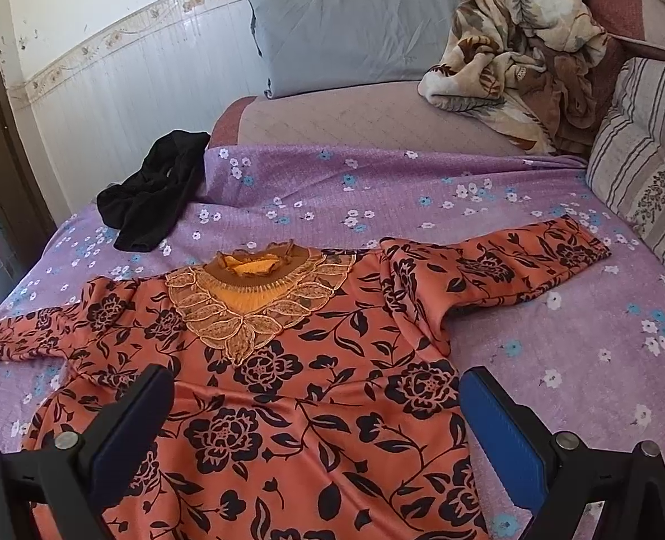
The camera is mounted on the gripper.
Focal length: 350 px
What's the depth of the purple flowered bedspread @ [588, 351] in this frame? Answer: 0.289 m
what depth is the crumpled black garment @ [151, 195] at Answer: 0.660 m
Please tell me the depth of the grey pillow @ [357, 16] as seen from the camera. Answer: 0.640 m
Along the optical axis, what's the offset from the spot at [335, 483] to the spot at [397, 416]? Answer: 0.048 m
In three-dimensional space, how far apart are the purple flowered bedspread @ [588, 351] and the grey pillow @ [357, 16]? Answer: 0.789 m
